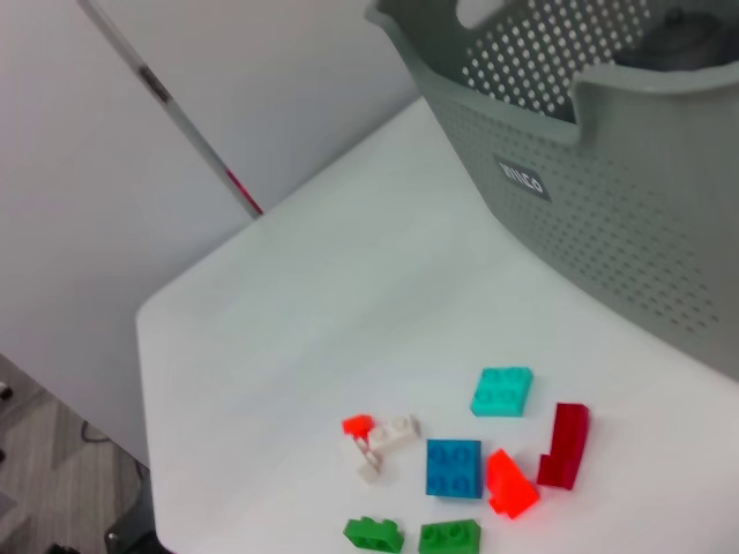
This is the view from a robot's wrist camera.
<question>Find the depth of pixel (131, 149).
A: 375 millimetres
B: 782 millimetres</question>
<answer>B</answer>
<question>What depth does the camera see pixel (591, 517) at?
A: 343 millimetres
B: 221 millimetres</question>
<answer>A</answer>
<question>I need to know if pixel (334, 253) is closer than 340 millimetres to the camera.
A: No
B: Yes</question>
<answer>A</answer>
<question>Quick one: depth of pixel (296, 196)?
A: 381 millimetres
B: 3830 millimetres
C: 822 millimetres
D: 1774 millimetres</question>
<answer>C</answer>
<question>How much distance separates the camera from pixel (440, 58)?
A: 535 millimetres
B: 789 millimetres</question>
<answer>A</answer>
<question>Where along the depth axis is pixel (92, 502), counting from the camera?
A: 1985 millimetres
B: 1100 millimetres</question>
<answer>A</answer>
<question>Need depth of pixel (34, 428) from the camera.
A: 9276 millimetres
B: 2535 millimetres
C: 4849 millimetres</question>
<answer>B</answer>
